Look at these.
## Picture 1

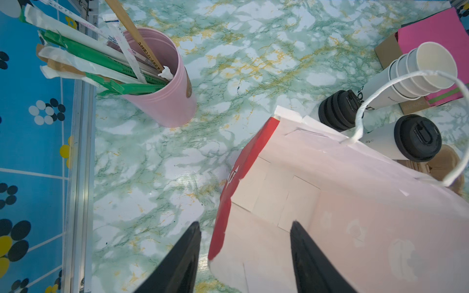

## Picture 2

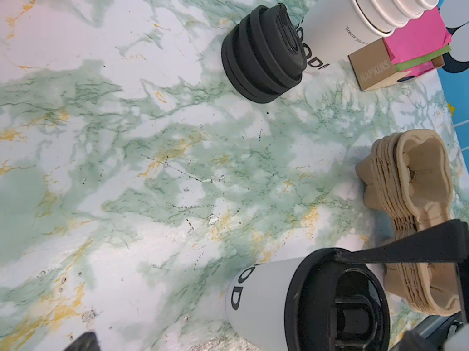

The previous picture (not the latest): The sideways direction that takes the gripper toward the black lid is right.
